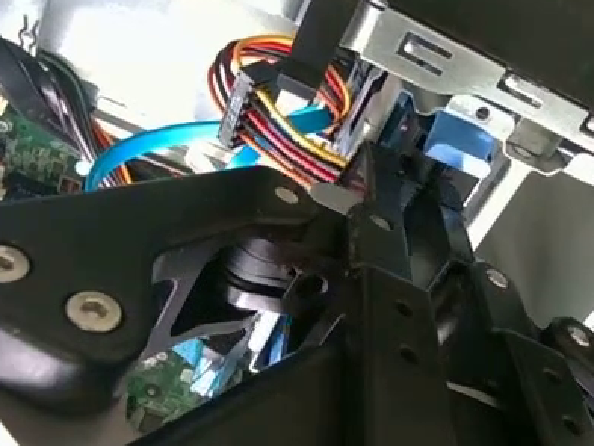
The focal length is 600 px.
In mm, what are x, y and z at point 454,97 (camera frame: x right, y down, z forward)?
(37, -30, 139)

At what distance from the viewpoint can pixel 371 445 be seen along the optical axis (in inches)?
2.54

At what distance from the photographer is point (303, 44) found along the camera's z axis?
0.418 ft

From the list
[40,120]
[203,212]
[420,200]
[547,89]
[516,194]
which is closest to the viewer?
[203,212]

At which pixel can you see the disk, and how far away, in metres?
[461,148], 0.142 metres

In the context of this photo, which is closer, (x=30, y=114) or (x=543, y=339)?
(x=543, y=339)

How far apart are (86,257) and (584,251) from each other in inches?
7.07

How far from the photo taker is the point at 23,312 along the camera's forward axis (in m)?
0.068

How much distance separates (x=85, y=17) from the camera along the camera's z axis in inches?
11.89

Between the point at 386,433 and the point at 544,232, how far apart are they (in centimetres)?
20.0

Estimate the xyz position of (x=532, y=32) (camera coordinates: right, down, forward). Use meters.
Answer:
(0.047, -0.038, 0.115)

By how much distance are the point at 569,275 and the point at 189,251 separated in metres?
0.166

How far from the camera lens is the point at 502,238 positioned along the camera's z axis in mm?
282

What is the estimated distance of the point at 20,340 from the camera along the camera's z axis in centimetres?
6.6

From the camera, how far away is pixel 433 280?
129 millimetres

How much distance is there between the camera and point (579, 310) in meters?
0.187

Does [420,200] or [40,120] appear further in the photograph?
[40,120]
